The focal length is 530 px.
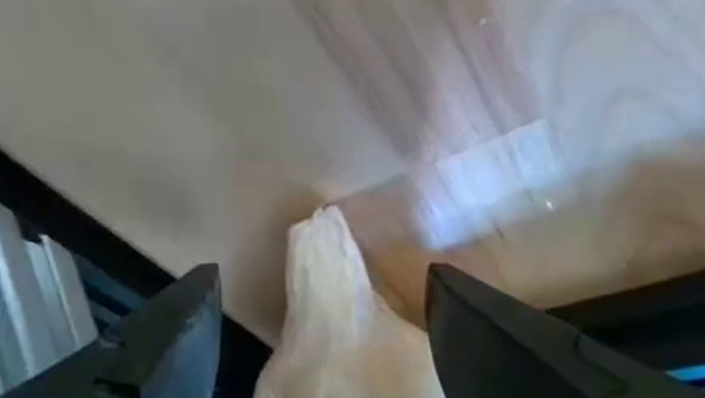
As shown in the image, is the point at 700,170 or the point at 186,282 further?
the point at 700,170

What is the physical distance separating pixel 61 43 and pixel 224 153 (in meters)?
0.04

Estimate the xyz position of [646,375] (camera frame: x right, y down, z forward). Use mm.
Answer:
(34, 21, 67)

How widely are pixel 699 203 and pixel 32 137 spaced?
5.40 inches

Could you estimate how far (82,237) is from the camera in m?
0.12

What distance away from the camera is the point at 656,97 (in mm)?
98

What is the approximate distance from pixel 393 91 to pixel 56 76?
6.2cm

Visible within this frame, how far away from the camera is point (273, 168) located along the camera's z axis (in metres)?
0.11

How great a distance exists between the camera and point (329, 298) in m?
0.12

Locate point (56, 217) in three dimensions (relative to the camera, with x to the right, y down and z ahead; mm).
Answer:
(-70, 4, 118)

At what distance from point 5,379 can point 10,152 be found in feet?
0.16

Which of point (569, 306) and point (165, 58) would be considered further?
point (569, 306)

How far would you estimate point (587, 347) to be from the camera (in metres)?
0.07

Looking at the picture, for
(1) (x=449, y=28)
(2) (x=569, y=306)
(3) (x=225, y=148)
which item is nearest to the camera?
(1) (x=449, y=28)

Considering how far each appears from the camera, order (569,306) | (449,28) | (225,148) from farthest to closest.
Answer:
(569,306), (225,148), (449,28)

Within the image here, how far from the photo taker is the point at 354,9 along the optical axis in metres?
0.09

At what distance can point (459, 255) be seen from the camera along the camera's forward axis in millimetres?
132

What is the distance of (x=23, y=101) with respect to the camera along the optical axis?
9.8 centimetres

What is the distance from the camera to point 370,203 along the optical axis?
0.390ft

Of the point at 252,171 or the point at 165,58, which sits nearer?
the point at 165,58

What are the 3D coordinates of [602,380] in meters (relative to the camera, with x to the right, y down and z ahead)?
(0.029, 0.021, 0.067)

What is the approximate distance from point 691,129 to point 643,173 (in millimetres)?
12
